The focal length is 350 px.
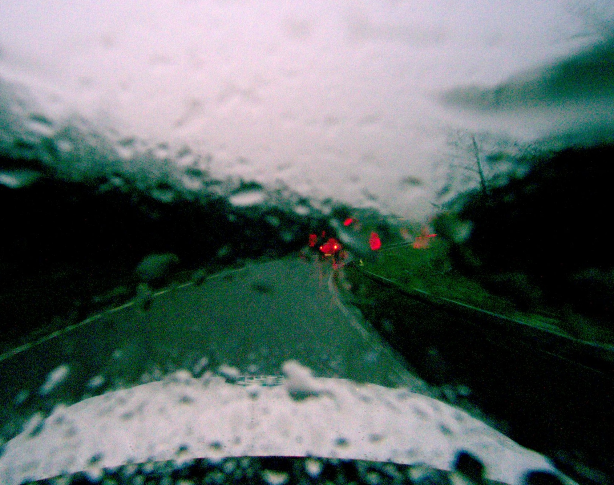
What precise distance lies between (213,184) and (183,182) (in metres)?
3.12

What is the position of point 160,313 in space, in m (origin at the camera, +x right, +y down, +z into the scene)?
(-3.02, 1.43, 6.80)

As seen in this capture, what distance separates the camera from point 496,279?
1921cm

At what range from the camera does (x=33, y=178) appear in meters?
16.8

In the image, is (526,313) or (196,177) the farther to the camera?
(196,177)

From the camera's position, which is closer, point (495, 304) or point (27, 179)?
point (495, 304)

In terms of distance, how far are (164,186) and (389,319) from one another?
24598 millimetres

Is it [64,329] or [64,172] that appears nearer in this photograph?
[64,329]

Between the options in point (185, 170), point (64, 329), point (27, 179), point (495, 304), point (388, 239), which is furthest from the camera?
point (185, 170)

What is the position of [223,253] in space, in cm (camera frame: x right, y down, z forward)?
(-813, 101, 3270)

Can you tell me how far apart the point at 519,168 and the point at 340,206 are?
48.2ft

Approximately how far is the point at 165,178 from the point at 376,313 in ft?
69.3

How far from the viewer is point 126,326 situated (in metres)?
5.52

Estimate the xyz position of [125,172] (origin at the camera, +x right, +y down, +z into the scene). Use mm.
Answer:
(-12791, -4822, 22924)

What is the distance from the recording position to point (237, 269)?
62.1 feet

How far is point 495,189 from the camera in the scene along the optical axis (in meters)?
27.0

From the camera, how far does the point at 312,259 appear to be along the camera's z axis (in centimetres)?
2854

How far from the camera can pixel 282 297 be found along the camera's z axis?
9669 mm

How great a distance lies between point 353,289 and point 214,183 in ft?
73.5

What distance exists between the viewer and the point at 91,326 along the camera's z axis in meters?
5.50

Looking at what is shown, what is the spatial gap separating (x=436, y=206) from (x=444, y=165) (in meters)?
12.6

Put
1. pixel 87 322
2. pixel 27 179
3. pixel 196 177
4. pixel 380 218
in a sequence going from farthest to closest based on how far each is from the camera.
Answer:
pixel 196 177 > pixel 27 179 > pixel 380 218 > pixel 87 322

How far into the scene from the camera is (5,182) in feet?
44.4
